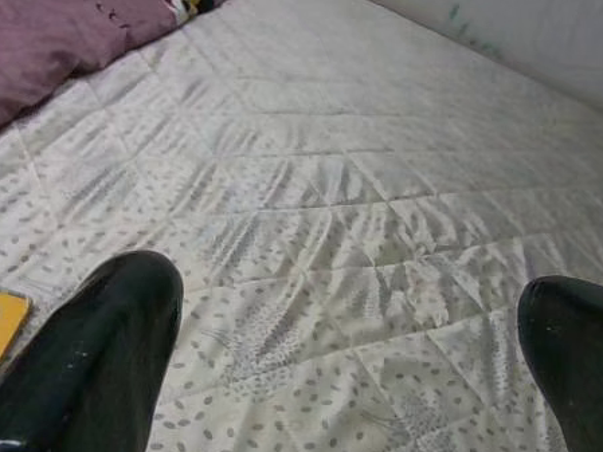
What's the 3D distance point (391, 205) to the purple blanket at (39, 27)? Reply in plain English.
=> Straight-line distance, point (391, 205) to the purple blanket at (39, 27): 18.4 in.
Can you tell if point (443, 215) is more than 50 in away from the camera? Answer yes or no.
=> no
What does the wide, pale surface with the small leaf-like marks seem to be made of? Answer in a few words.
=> Quilted fabric
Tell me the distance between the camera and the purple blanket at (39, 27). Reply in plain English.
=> The purple blanket at (39, 27) lies at roughly 26.0 in from the camera.
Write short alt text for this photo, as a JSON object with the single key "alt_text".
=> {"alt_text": "A pale quilted surface with a leaf-like pattern, seen between two dark gripper fingers, with purple cloth in the top left corner."}
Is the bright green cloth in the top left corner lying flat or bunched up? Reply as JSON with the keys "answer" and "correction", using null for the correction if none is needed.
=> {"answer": "bunched up", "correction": "The cloth in the top left corner is purple, not bright green."}
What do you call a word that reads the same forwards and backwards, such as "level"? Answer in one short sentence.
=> It is called a palindrome.
